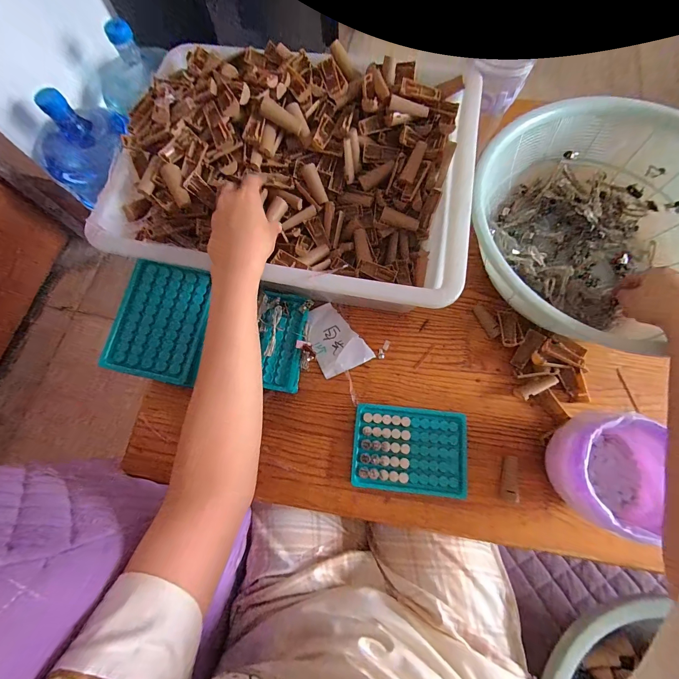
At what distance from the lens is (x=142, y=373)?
341 millimetres

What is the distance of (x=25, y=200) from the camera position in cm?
88.6

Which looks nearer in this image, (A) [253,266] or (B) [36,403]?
(A) [253,266]

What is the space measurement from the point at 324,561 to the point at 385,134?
0.54 m

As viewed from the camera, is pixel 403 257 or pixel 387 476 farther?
pixel 403 257

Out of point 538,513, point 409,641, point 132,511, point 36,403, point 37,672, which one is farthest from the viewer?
point 36,403

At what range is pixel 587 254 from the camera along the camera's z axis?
427 mm

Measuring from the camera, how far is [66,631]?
0.611ft

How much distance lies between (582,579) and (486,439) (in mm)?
250

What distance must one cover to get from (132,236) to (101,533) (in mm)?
304

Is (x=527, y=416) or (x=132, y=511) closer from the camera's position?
(x=132, y=511)

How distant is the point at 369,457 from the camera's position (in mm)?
374

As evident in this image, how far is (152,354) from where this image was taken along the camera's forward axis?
0.34 m

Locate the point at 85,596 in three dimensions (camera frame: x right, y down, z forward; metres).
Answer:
(-0.158, 0.159, 0.197)

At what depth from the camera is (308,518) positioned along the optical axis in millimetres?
410

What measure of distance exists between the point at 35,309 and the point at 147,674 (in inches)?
46.22

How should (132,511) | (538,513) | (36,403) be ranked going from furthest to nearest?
(36,403)
(538,513)
(132,511)

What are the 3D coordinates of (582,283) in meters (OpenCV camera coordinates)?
(0.316, -0.073, 0.414)

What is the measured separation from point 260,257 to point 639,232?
51.6 centimetres

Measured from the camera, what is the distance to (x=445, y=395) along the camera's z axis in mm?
407

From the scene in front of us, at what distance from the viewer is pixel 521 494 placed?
1.193ft

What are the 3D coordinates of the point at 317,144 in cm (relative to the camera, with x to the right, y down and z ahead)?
(-2.7, -23.5, 38.2)

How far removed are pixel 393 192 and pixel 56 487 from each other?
1.544ft
